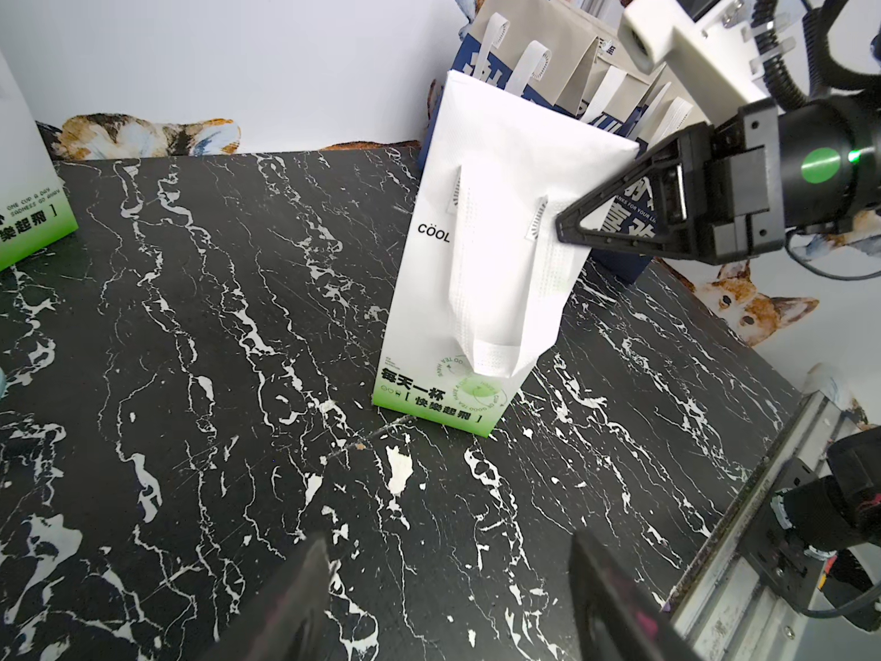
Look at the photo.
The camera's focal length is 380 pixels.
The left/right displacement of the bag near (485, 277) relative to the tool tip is 2.2 cm right.
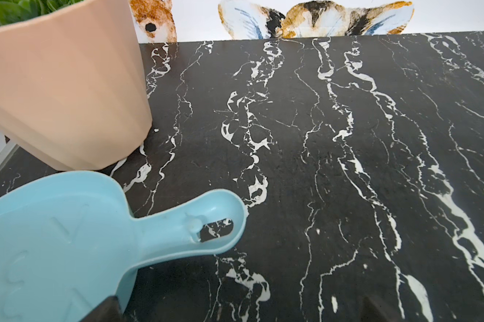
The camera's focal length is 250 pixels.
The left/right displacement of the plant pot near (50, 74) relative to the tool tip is 11.8 cm left.
